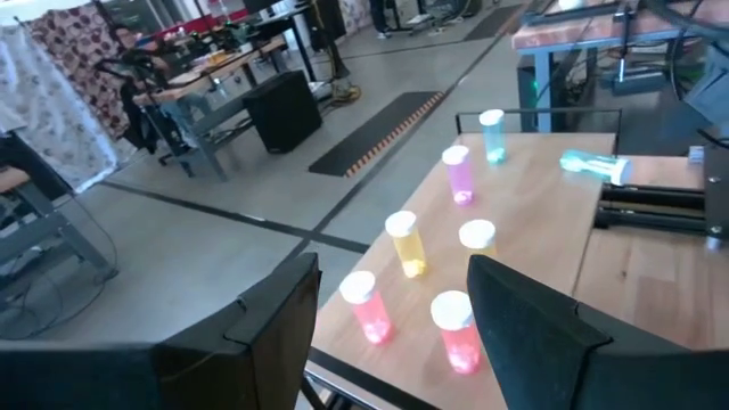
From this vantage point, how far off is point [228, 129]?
Approximately 378.1 cm.
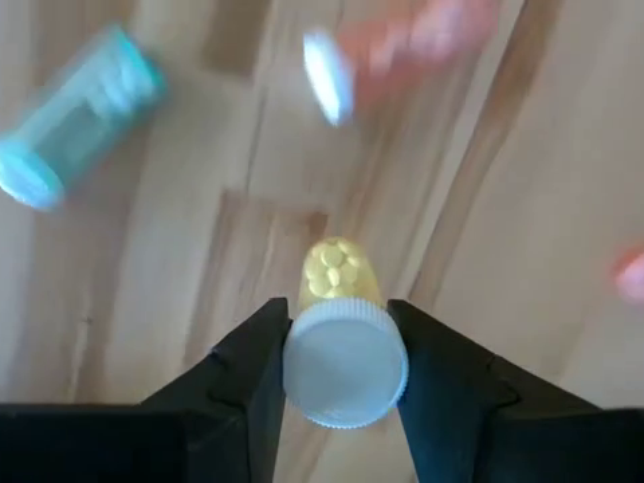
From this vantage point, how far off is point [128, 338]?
Approximately 17.8 cm.
